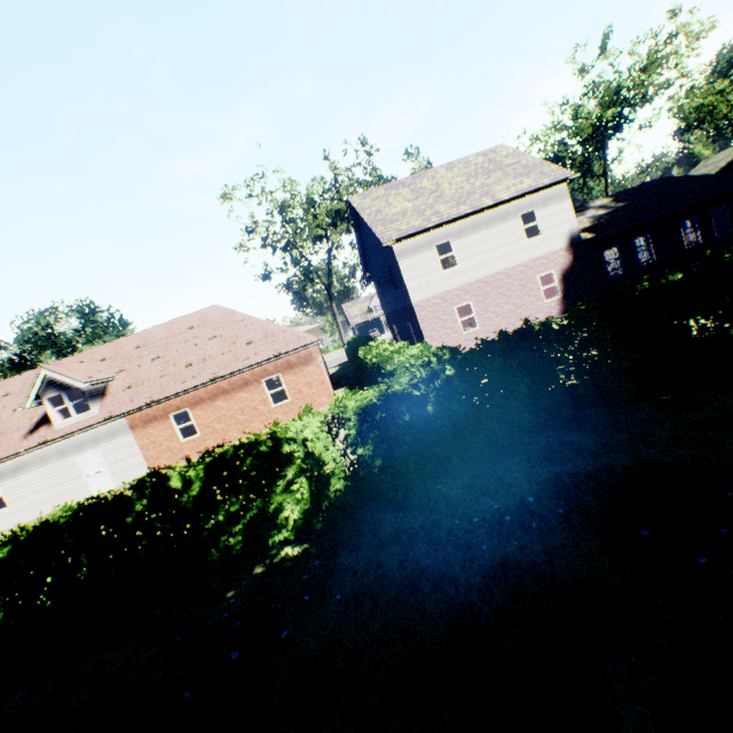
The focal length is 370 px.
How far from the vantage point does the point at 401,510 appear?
6.92m

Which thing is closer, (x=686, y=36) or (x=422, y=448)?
(x=422, y=448)

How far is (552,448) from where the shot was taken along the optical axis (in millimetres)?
7102

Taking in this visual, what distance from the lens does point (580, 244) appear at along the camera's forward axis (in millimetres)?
20438

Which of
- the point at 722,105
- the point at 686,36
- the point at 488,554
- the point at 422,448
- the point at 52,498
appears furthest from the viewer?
the point at 722,105

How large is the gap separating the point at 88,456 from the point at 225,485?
680 inches

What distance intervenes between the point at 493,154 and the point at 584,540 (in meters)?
25.5

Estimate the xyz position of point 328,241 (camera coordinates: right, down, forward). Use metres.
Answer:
(-3.93, -12.85, 37.56)

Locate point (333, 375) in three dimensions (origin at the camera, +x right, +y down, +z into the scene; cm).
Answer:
(-292, 77, 3275)

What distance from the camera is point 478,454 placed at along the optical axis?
7375mm

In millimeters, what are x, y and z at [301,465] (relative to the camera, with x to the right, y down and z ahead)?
(-1205, 1845, 6824)

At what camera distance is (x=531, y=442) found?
7621 millimetres

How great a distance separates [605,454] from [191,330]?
21912 mm

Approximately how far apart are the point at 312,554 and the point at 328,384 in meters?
14.2

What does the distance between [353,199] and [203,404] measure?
1546cm

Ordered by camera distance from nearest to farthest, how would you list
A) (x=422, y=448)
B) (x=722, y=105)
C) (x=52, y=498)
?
(x=422, y=448), (x=52, y=498), (x=722, y=105)

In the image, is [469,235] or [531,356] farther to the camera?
[469,235]

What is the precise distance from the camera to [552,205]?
20078 millimetres

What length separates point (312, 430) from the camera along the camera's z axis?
6867 mm

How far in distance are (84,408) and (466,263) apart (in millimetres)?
29446

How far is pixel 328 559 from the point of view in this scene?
6.17 m

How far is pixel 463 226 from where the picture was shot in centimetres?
1967

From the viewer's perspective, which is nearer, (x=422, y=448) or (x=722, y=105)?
(x=422, y=448)
